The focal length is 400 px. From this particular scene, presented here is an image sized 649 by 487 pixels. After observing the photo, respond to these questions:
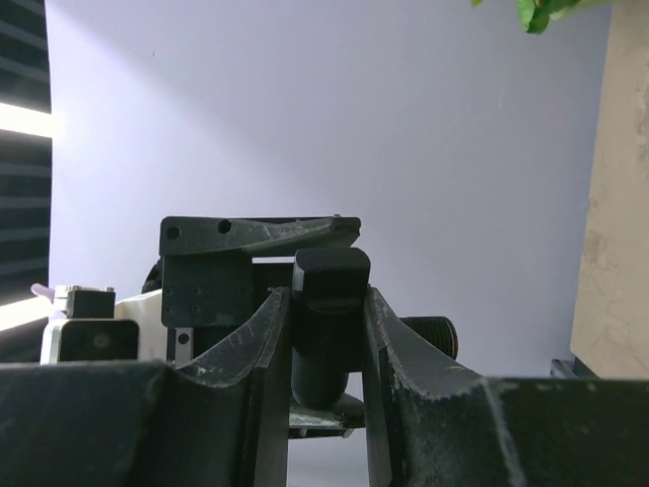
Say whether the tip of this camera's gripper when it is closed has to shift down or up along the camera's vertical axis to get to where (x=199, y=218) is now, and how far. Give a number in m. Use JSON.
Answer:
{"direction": "up", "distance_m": 0.035}

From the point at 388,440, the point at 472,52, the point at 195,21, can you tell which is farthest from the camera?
the point at 195,21

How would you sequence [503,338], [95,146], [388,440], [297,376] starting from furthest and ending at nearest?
1. [95,146]
2. [503,338]
3. [297,376]
4. [388,440]

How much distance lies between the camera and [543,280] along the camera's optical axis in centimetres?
58.2

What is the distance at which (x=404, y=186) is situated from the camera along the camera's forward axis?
614mm

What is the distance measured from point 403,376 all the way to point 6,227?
2.80 m

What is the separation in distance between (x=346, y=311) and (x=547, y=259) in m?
0.55

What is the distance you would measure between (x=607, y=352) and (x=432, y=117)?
383 millimetres

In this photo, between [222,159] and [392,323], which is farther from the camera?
[222,159]

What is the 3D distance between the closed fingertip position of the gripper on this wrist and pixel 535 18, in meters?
0.40

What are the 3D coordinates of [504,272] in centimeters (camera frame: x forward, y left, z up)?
(59.4, -25.7, -3.4)

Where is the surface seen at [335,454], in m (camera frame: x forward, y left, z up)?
(0.661, -0.004, -0.340)

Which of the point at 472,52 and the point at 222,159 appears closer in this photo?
the point at 472,52

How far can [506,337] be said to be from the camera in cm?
60.6

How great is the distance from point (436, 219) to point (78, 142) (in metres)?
0.66

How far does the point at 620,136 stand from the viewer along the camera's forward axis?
1.506ft

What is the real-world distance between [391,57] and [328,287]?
1.862 feet

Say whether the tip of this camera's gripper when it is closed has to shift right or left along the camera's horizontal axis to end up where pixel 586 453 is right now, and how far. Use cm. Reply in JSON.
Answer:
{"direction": "right", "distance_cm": 2.0}

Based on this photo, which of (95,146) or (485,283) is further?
(95,146)

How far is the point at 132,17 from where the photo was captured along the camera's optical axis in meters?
0.68

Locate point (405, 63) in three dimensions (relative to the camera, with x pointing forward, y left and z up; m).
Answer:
(0.594, -0.109, 0.279)

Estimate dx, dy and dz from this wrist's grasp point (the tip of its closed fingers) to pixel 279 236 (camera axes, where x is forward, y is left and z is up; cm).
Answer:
(3.3, 2.3, 2.4)

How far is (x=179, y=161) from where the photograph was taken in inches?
27.24

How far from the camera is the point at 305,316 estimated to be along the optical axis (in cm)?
12.7

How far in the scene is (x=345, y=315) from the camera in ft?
0.42

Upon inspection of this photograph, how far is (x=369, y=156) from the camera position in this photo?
2.037ft

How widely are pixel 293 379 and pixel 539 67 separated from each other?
0.59 metres
